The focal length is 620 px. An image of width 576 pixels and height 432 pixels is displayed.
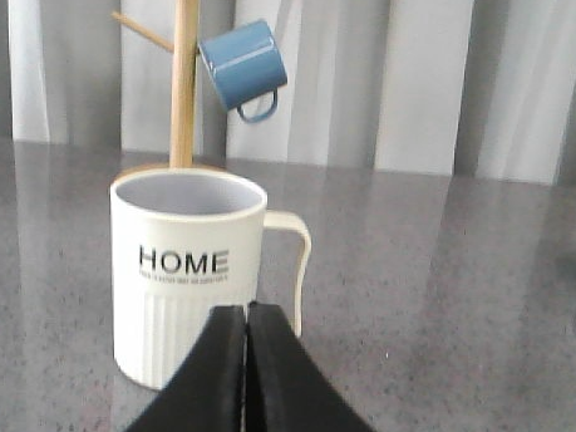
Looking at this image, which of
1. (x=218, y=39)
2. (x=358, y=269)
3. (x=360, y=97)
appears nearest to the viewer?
(x=358, y=269)

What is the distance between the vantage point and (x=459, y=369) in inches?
14.76

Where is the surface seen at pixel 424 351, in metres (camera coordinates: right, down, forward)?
(0.083, 0.082, 0.390)

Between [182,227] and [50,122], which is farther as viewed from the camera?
[50,122]

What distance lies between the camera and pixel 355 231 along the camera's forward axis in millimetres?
566

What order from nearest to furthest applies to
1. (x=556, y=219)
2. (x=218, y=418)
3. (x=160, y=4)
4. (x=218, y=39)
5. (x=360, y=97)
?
(x=218, y=418) → (x=218, y=39) → (x=556, y=219) → (x=160, y=4) → (x=360, y=97)

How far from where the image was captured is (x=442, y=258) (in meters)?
0.529

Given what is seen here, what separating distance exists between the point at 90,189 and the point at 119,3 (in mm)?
255

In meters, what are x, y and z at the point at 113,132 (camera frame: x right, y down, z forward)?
(-0.226, -0.108, 0.785)

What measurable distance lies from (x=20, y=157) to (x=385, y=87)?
0.431 m

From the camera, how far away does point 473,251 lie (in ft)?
1.808

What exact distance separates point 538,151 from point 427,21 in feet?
0.684

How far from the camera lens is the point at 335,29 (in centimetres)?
71.9

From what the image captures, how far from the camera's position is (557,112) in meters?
0.747

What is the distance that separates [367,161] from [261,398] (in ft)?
2.367

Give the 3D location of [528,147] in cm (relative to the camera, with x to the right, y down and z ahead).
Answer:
(28.6, -8.2, 76.4)

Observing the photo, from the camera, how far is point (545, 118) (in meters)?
0.749

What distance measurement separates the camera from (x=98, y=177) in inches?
25.41

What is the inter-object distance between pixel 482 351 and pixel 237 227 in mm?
191

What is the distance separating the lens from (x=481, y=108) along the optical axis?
763mm

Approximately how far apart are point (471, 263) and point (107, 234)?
0.304m

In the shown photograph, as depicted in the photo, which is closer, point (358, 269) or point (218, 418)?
point (218, 418)

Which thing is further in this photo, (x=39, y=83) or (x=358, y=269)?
(x=39, y=83)
